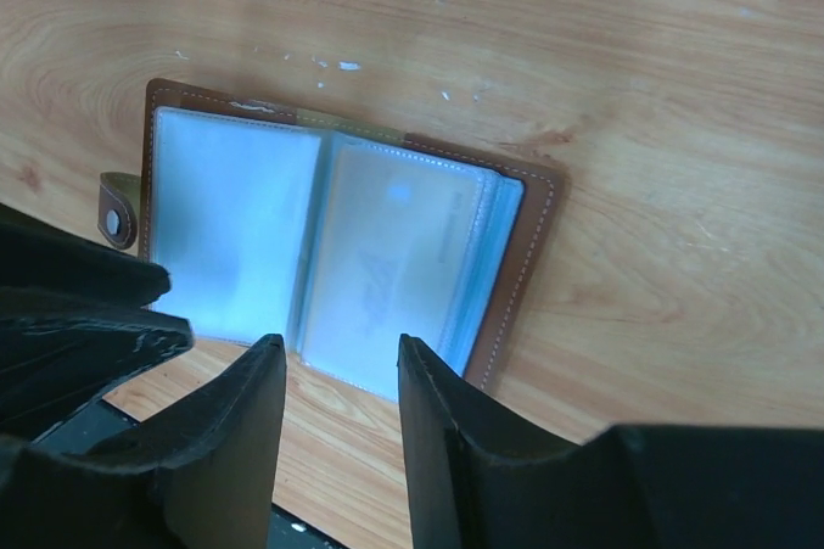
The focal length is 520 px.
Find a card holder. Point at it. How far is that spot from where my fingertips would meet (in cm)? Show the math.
Where the fingertips would meet: at (319, 352), depth ~ 14.9 cm
Card holder: at (340, 231), depth ~ 19.6 cm
Forward = object depth - fingertip depth = 19.6 - 14.9 = 4.7 cm
Right of the fingertips ~ 0.6 cm
Down from the fingertips ~ -4.0 cm
Total distance = sqrt(forward**2 + right**2 + down**2) = sqrt(4.7**2 + 0.6**2 + (-4.0)**2) = 6.2 cm
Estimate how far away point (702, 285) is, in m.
0.16
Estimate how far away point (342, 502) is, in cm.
24.8
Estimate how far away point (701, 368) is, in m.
0.17
